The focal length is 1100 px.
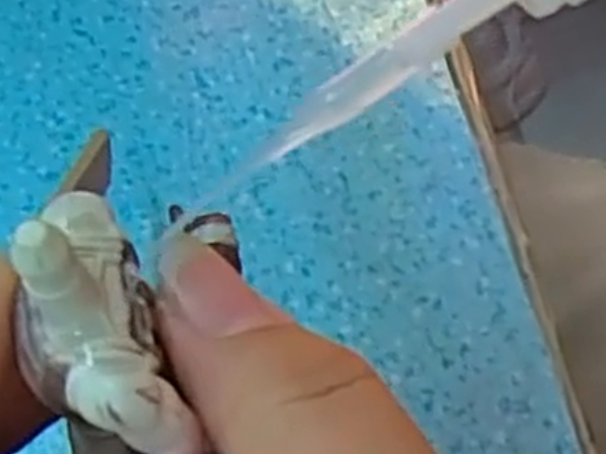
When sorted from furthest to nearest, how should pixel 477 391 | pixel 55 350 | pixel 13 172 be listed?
pixel 13 172
pixel 477 391
pixel 55 350

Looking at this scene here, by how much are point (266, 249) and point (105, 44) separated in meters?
0.064

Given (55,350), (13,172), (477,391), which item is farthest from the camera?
(13,172)

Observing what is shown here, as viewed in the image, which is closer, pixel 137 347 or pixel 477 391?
pixel 137 347

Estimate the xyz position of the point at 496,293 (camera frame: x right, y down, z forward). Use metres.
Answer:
(0.037, 0.013, 0.218)

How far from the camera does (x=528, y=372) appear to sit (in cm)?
21.0

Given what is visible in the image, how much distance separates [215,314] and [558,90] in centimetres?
100.0

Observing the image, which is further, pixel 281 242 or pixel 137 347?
pixel 281 242

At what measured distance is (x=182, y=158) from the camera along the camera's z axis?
232 mm

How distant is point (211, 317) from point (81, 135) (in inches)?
4.26

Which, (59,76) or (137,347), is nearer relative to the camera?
(137,347)

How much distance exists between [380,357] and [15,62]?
0.349 feet

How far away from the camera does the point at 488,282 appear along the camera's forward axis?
219 mm

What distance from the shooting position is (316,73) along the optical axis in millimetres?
243

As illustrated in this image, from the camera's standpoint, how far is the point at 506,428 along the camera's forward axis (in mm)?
206

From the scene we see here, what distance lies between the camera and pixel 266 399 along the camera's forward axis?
12.9cm

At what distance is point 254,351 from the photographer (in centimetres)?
13.4

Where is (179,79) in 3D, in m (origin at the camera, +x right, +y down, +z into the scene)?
(-0.027, -0.033, 0.242)

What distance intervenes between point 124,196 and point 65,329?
0.340 feet

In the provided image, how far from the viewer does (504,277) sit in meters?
0.220

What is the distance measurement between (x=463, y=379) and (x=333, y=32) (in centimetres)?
8.4

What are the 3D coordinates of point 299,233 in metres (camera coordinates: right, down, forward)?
(-0.001, 0.001, 0.225)

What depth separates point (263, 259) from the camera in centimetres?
22.2
